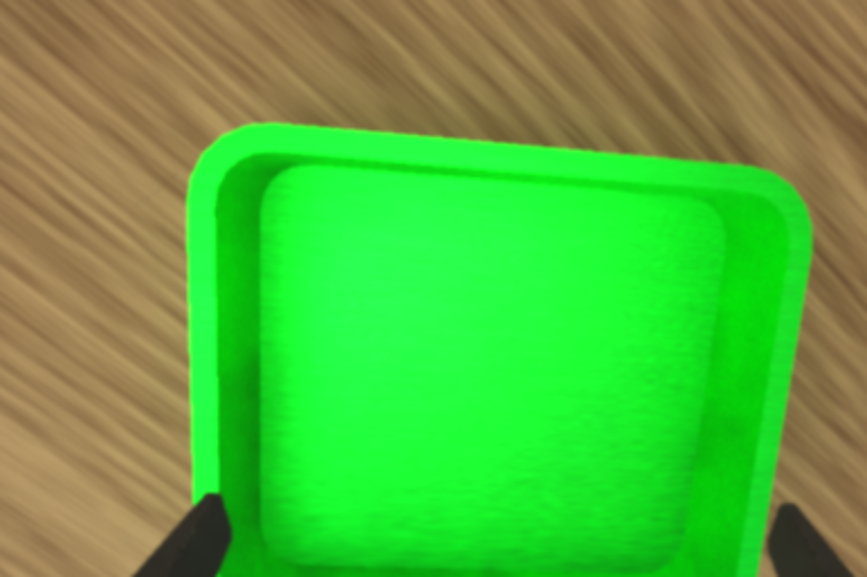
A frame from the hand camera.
How far left or right should I steer the arm to line up with the bin near (486, 394)? No need to be exact.
Answer:
left 8 millimeters
What's the camera's distance to the bin near (486, 394)? No need to be exact.
Answer:
~274 millimeters
